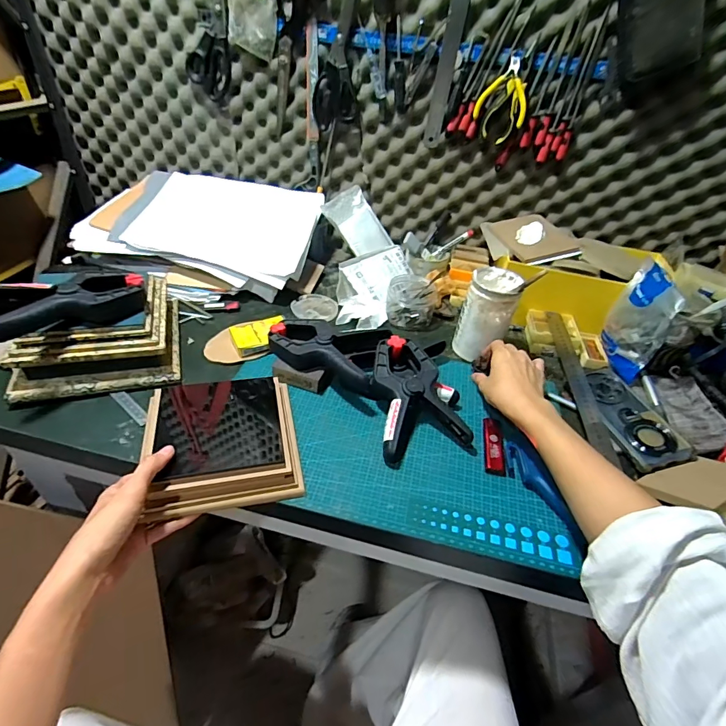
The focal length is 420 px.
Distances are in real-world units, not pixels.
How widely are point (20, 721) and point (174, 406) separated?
1253 millimetres

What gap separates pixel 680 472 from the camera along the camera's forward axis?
498mm

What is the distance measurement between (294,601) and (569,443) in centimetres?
91.3

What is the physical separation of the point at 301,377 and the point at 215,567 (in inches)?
28.66

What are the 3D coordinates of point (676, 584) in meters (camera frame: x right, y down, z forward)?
(0.219, 0.154, 0.291)

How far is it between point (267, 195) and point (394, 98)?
0.942 feet

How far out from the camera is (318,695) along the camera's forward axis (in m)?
0.809

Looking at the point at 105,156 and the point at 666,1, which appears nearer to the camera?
the point at 666,1

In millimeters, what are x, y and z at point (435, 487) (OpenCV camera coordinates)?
(82, 140, 471)

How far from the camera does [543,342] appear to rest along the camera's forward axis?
66.8 centimetres

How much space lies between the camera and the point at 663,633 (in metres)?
0.285

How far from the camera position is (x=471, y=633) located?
1.811ft

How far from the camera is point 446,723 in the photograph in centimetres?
47.9

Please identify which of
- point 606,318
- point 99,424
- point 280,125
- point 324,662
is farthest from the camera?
point 324,662

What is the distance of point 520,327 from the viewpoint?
2.369ft

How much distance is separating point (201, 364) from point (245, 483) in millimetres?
224

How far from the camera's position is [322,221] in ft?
2.700

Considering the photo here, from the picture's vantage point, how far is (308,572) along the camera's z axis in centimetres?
110.2

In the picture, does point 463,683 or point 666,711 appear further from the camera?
point 463,683

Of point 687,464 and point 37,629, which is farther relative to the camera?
point 687,464

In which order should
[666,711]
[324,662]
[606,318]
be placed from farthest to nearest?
[324,662] > [606,318] > [666,711]

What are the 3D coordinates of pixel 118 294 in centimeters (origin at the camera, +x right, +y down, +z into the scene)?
(-29.7, -8.4, 50.6)

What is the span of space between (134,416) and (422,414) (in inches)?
14.12
